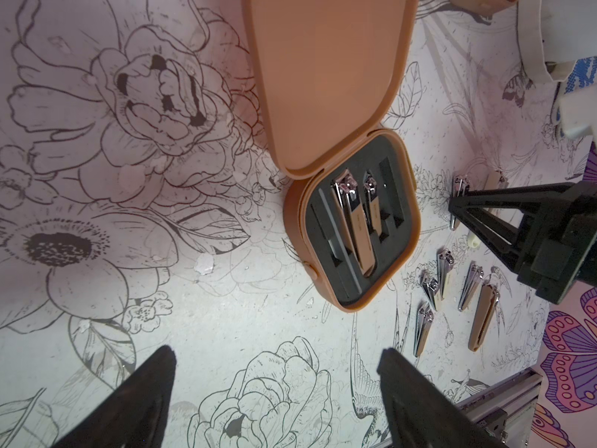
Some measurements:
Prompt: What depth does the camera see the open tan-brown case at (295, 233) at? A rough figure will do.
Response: about 162 mm

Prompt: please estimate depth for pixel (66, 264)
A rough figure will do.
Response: about 109 mm

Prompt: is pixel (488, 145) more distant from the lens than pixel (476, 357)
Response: no

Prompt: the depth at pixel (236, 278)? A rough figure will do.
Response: about 157 mm

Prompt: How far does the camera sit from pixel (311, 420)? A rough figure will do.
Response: about 214 mm

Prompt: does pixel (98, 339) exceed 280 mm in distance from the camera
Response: no

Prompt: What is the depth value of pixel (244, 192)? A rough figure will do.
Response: about 151 mm

